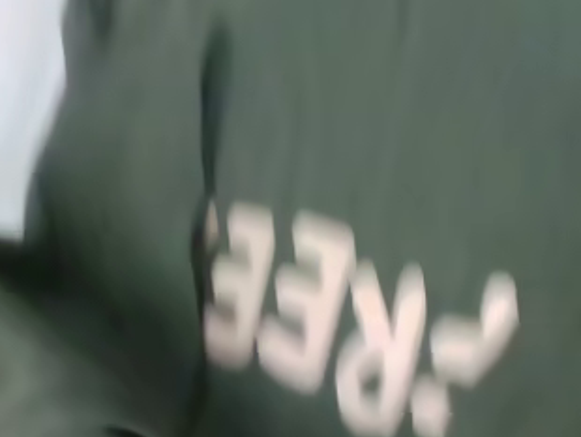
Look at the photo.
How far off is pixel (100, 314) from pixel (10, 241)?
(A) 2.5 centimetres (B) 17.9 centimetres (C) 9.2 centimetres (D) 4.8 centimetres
C

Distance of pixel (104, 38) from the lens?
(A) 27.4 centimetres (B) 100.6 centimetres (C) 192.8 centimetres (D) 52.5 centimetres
D

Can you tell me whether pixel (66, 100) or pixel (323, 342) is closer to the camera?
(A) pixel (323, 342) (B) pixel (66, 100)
A

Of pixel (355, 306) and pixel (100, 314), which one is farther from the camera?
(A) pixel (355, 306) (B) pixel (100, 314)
B

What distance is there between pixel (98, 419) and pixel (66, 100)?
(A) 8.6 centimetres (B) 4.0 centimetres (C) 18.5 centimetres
C

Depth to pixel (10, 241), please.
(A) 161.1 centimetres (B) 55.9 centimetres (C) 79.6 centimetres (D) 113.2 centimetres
B

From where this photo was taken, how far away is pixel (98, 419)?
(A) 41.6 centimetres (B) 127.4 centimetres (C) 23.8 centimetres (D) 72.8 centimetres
A

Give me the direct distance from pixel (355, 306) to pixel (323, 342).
1.8 centimetres

